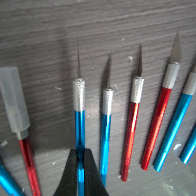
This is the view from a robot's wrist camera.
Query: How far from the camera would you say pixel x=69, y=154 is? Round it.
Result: 8 cm
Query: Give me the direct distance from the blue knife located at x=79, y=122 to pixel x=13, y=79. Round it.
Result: 5 cm
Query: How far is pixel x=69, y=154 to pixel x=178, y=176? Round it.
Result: 19 cm
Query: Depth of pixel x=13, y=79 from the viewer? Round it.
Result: 6 cm
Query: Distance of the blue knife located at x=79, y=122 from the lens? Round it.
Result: 8 cm
